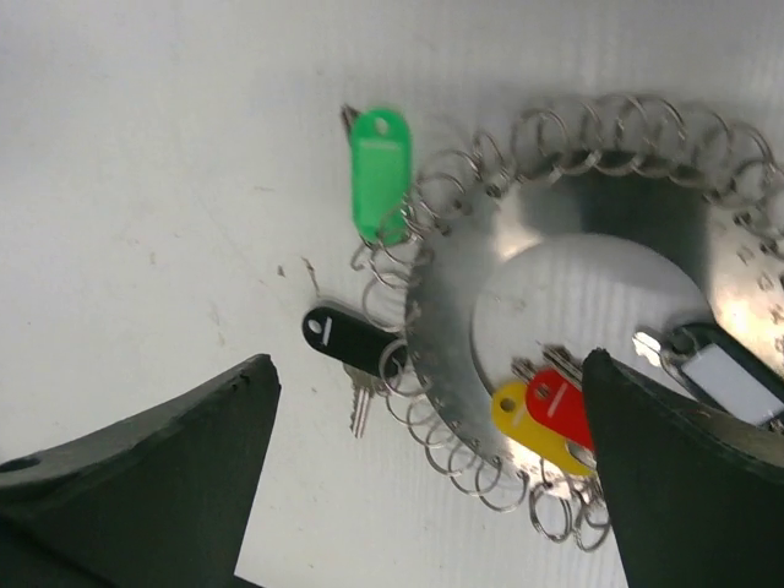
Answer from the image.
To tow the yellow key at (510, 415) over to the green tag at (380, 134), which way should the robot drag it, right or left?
Left.

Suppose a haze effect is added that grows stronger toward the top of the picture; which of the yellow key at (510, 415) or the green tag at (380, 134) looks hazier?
The green tag.

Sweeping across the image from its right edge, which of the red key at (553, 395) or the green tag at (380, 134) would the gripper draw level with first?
The red key.

